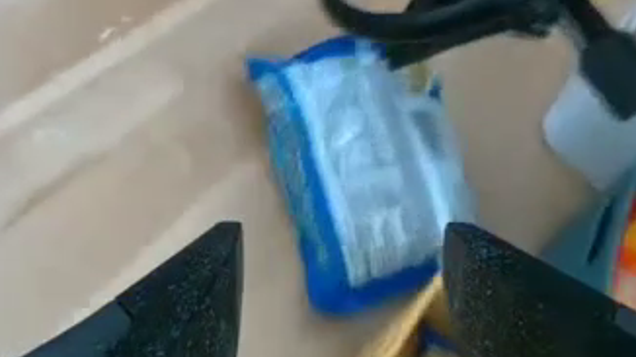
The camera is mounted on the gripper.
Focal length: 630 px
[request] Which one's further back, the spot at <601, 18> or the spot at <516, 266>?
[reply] The spot at <601, 18>.
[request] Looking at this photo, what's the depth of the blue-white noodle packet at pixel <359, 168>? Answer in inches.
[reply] ~12.3 inches.
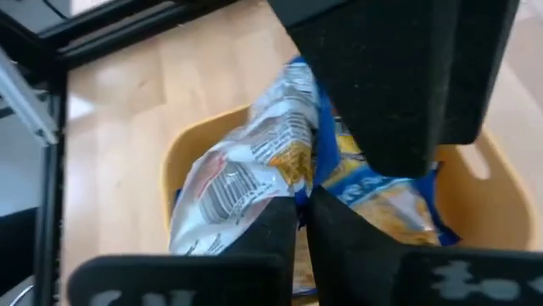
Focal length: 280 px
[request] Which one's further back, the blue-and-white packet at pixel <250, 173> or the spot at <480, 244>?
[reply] The spot at <480, 244>.
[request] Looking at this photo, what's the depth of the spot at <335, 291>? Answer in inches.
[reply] ~2.6 inches.
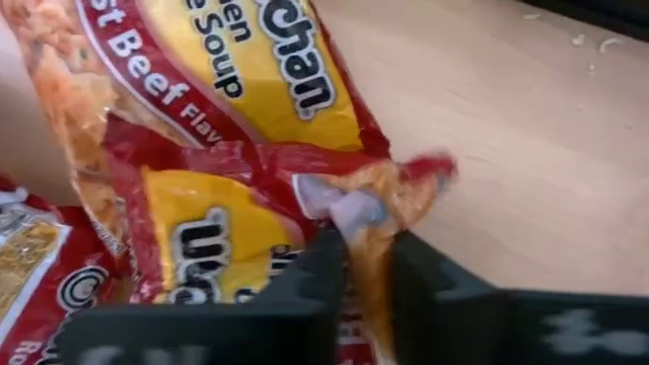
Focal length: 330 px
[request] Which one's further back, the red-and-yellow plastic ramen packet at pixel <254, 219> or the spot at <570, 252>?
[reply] The spot at <570, 252>.
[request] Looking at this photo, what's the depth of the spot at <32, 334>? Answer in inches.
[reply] ~4.2 inches.
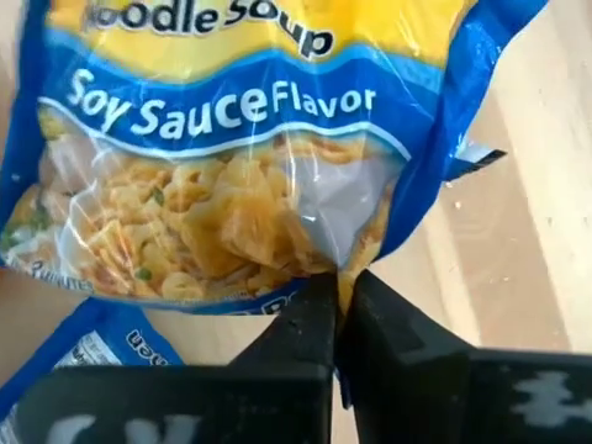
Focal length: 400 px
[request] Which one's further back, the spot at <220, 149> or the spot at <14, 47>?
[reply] The spot at <14, 47>.
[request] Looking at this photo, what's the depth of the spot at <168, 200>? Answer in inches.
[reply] ~3.9 inches.
